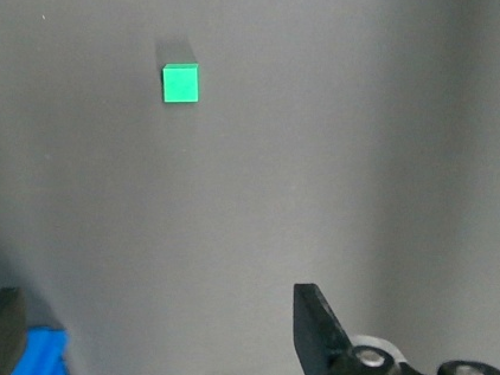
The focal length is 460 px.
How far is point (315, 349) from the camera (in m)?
0.12
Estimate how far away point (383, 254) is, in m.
0.56
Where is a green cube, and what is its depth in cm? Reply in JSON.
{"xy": [179, 77], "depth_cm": 47.4}
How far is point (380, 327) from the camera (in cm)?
59.0
